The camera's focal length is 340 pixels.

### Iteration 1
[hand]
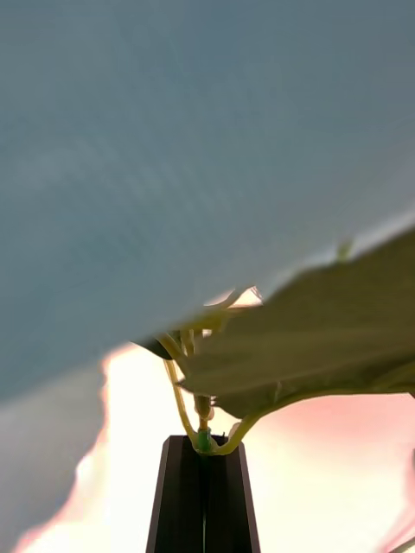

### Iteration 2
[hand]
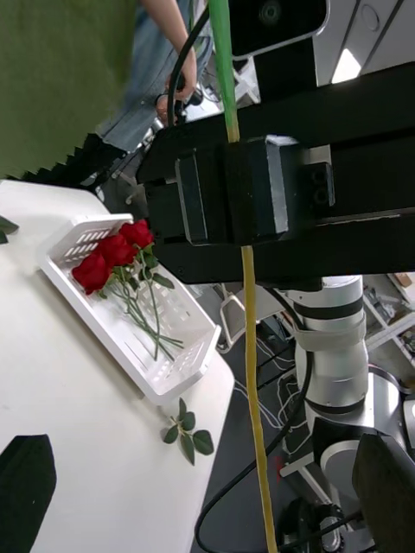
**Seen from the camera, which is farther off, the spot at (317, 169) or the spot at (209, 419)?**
The spot at (209, 419)

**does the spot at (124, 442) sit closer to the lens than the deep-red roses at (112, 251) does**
Yes

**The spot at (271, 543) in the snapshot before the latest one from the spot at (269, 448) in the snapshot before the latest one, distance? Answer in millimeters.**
110 millimeters

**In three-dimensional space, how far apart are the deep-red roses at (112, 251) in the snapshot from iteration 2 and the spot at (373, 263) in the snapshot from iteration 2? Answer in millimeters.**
625 millimeters

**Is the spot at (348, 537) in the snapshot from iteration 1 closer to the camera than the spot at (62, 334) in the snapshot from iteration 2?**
Yes

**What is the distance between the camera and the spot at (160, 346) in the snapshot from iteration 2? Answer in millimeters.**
773 millimeters

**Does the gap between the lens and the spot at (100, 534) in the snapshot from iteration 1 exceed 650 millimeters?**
No

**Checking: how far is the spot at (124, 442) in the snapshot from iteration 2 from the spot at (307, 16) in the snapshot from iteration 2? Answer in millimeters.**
559 millimeters

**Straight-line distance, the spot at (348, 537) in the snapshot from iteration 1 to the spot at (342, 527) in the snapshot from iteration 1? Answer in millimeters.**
13 millimeters

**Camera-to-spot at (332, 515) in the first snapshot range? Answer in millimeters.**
367 millimeters

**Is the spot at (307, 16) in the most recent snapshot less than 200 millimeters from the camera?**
Yes

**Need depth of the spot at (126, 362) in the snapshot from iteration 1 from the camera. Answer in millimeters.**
369 millimeters

